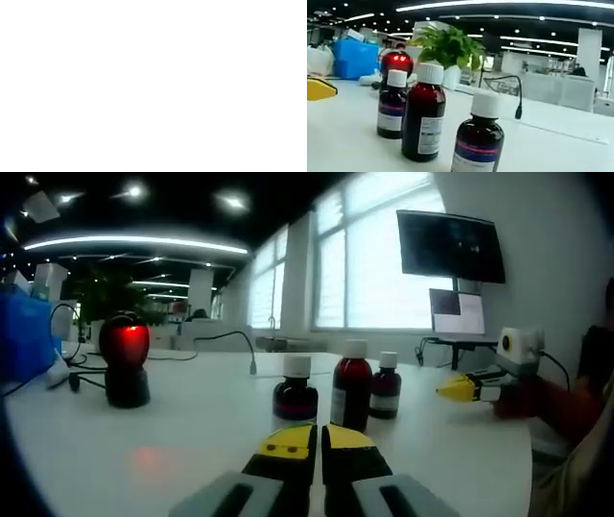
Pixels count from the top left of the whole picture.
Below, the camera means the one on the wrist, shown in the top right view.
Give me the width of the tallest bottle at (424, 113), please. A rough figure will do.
46 mm
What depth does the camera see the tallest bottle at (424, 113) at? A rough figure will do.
223 mm
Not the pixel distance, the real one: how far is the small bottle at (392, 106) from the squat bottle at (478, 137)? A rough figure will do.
150 mm
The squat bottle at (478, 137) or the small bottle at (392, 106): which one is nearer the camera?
The squat bottle
